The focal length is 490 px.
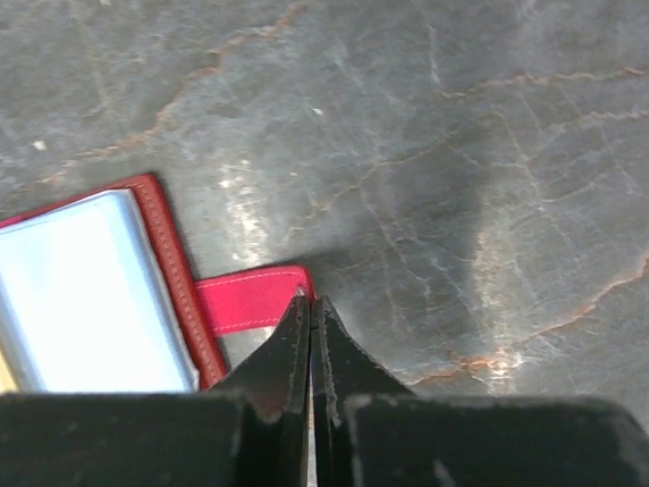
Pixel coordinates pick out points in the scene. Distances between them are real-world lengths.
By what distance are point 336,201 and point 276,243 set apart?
2.6cm

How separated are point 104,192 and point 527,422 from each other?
170mm

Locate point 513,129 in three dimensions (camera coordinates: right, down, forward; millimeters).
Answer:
(55, -33, 144)

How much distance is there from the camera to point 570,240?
14.8 cm

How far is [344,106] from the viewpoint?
152 mm

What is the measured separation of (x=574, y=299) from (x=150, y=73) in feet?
0.506

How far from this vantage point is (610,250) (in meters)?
0.146

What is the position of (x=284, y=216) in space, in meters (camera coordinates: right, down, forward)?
(-0.014, -0.009, 0.165)

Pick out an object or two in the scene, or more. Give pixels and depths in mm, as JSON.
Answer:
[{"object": "card holder", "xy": [82, 307], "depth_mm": 180}]

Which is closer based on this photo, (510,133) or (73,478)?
(73,478)

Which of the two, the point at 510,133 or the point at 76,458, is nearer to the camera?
the point at 76,458

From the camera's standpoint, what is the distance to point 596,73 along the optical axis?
136 millimetres

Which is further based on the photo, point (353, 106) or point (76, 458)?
point (353, 106)

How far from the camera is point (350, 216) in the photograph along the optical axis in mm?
160

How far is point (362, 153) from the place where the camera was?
0.154 meters

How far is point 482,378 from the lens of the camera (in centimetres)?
16.4

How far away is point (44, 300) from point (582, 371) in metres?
0.192

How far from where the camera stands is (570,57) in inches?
5.38
